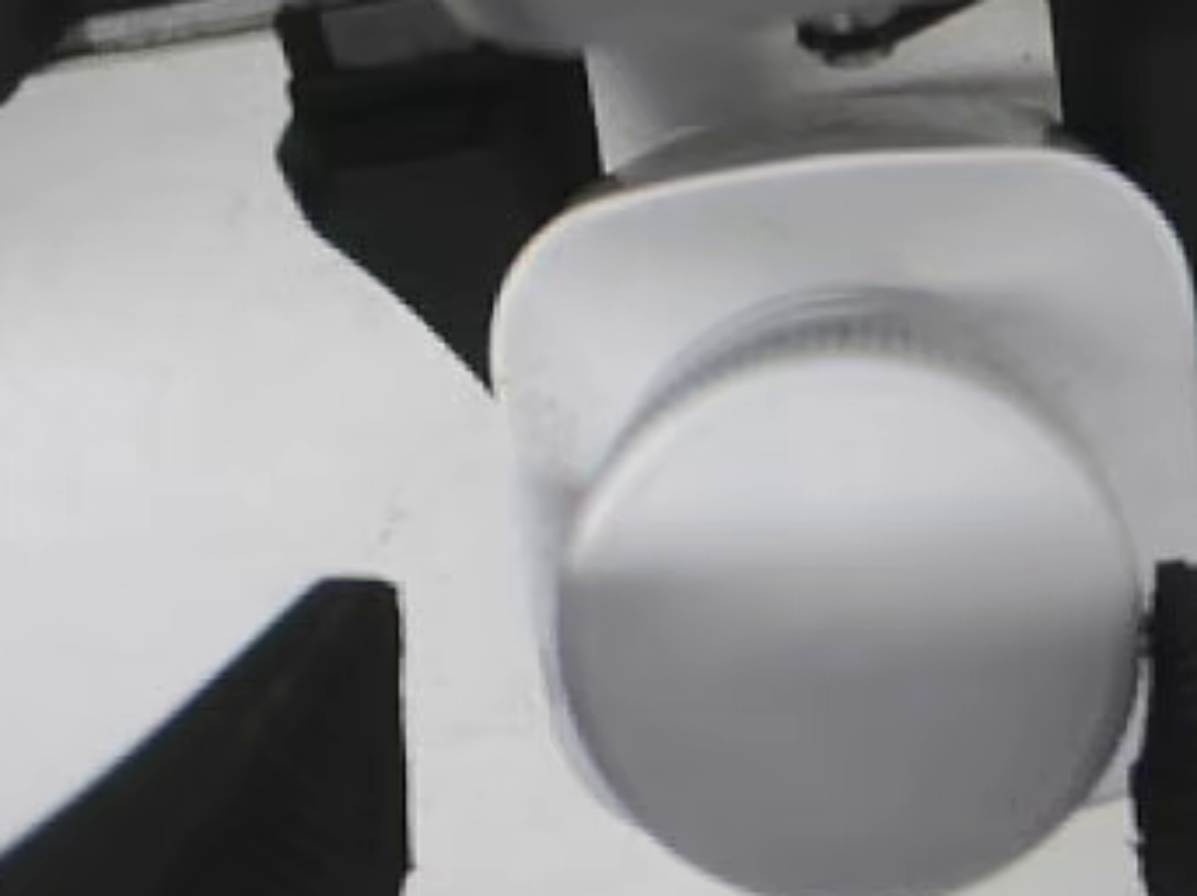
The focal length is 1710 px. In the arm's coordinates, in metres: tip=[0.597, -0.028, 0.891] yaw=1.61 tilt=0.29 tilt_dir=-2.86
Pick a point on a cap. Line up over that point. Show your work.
Cap: pixel (845, 656)
Where the gripper would land: (779, 702)
Gap right in the image ≈ 0.005 m
Gap up in the image ≈ 0.008 m
Image right, in the arm's axes = (cos(yaw), sin(yaw)) = (cos(1.61), sin(1.61)) = (-0.039, 0.999)
Image up, in the arm's axes = (-sin(yaw), cos(yaw)) = (-0.999, -0.039)
Move = gap right × image right + gap up × image up = 0.005 × (-0.039, 0.999) + 0.008 × (-0.999, -0.039) = (-0.008, 0.005) m
Target = tip + move = (0.597, -0.028) + (-0.008, 0.005) = (0.589, -0.023) m
Length of the move = √((-0.008)² + 0.005²) = 0.009 m
Lined up before the move (within 0.02 m)? 0.009 < 0.02, so yes
